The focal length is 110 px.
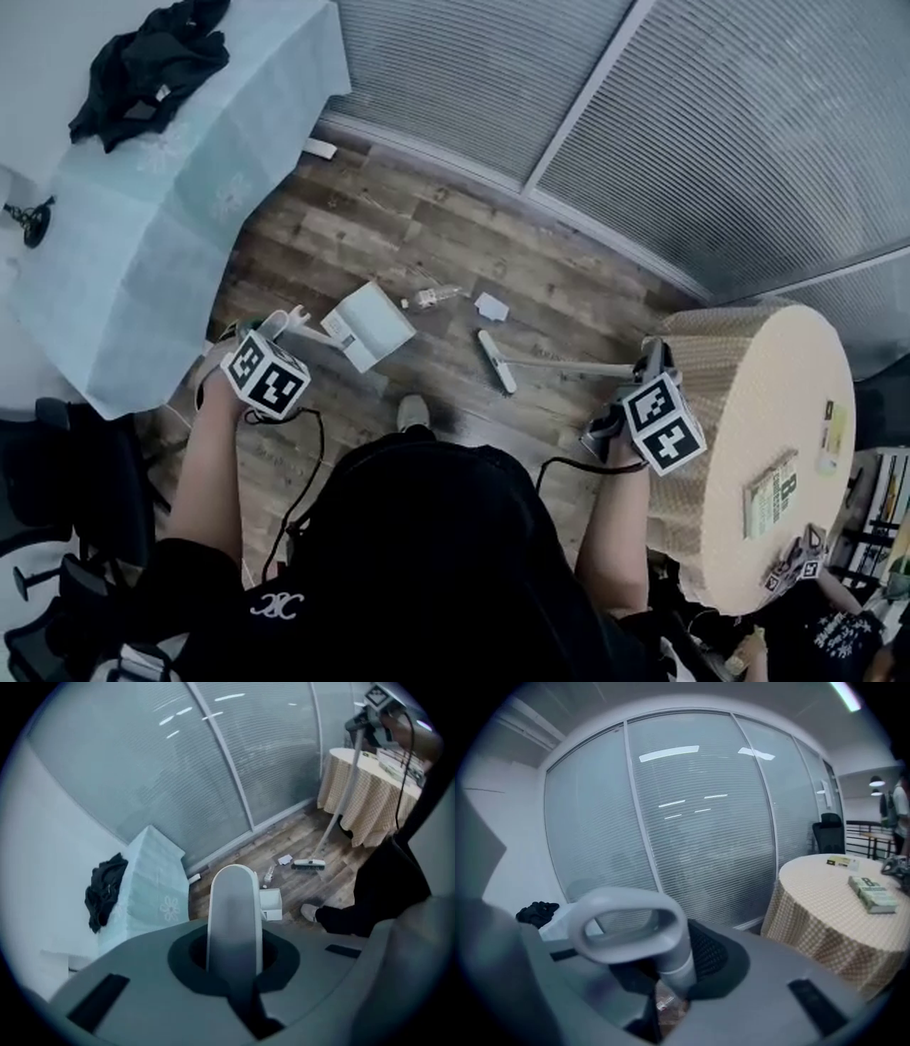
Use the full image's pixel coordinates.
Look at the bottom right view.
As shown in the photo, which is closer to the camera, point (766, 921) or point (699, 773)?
point (766, 921)

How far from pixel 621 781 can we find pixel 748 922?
68.99 inches

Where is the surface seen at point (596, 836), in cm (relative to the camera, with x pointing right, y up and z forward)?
(-68.3, 21.7, 70.1)

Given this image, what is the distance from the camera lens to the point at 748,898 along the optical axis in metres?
0.90

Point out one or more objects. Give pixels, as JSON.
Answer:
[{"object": "loop grip", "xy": [629, 927]}]

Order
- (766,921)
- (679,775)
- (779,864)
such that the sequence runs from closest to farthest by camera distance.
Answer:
(766,921) < (679,775) < (779,864)

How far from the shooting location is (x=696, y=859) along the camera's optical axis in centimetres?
78.8

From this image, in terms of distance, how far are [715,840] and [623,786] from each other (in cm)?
80.8

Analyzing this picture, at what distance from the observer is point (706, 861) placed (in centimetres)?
79.3

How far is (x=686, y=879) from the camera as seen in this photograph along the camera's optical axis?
0.81 m

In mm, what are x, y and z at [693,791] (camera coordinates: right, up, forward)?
(68, 522, 680)

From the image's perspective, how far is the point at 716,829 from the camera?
0.75 metres

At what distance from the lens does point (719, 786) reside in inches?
26.76

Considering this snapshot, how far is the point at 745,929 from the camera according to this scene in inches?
37.37

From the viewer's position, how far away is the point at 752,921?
971 millimetres

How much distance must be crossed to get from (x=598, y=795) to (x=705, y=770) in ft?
2.81

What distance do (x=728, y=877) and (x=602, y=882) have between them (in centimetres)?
106.0

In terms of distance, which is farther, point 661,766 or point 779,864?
point 779,864
